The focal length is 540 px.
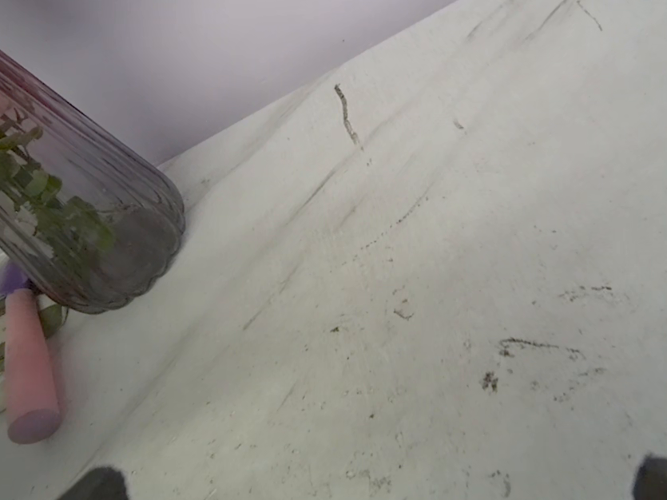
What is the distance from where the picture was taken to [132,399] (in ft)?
1.07

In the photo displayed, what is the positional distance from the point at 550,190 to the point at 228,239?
0.21m

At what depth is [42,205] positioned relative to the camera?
0.32 metres

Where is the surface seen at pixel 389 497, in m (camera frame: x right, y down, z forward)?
(0.024, 0.093, 0.233)

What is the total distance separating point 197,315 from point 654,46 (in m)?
0.31

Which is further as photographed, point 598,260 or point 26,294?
point 26,294

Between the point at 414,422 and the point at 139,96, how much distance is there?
32.1 centimetres

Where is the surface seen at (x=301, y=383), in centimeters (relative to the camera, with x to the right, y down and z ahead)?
(-1.5, 6.0, 28.1)

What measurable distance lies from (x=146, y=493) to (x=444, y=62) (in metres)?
0.30

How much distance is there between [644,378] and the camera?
0.687ft

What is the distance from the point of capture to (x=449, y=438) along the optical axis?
23.3 cm

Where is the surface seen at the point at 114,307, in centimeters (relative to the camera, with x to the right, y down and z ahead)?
(-14.1, 3.2, 37.2)

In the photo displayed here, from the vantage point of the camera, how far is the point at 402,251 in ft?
0.96

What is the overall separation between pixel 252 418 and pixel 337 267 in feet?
0.28

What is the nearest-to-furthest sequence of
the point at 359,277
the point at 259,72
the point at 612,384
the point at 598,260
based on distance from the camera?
the point at 612,384, the point at 598,260, the point at 359,277, the point at 259,72

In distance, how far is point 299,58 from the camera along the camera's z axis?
42.7 centimetres

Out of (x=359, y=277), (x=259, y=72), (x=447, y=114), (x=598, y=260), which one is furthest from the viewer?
(x=259, y=72)

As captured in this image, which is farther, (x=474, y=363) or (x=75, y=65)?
(x=75, y=65)

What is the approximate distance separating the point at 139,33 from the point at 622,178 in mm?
341

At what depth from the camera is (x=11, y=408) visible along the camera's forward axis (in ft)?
1.08

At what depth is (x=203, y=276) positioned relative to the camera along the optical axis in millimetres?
355

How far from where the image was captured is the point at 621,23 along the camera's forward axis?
31.0 centimetres

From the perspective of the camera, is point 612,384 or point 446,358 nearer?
point 612,384
